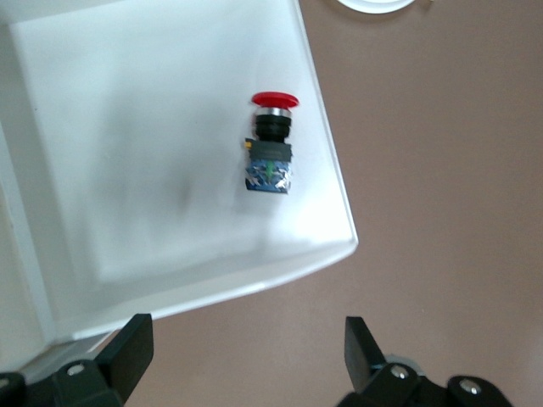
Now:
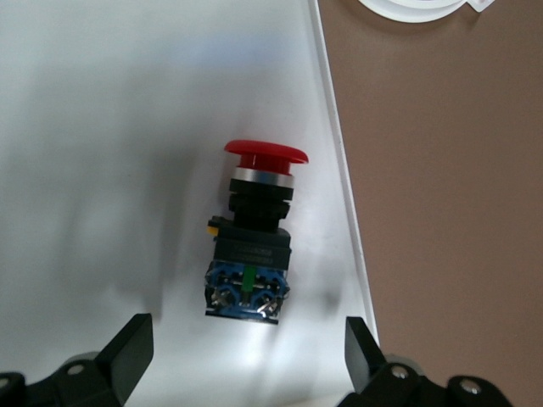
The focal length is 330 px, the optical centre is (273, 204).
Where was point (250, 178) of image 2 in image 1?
[266, 112]
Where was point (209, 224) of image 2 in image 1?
[245, 139]
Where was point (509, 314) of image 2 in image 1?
[469, 229]
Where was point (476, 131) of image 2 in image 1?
[435, 91]
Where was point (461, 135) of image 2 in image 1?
[423, 95]
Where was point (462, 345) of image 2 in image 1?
[434, 254]
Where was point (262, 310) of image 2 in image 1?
[278, 187]
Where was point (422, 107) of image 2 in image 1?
[391, 76]
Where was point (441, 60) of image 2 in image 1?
[404, 39]
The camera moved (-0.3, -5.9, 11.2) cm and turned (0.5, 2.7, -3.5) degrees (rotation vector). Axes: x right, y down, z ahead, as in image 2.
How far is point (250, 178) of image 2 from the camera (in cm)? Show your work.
Same point in image 1: (266, 112)
Lens distortion: small
Without the rotation = (266, 112) rotated by (-0.5, -2.7, 3.5) degrees = (256, 114)
Parallax in y = 114 - 178 = -64 px
Pixels from centre = 114 - 204 = -90 px
Depth = (focal length * move down - pixels from centre * move ahead) / parallax = (330 * (-5.9) - (-90) * 11.2) / (-64) = (-1947 - (-1008)) / (-64) = -939 / (-64) = 14.7 cm
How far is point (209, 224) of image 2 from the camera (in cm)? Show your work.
Same point in image 1: (245, 139)
Lens distortion: small
Without the rotation = (245, 139) rotated by (-0.5, -2.7, 3.5) degrees = (233, 140)
Parallax in y = 140 - 224 = -84 px
Pixels from centre = 140 - 204 = -64 px
Depth = (focal length * move down - pixels from centre * move ahead) / parallax = (330 * (-5.9) - (-64) * 11.2) / (-84) = (-1947 - (-716.8)) / (-84) = -1230.2 / (-84) = 14.6 cm
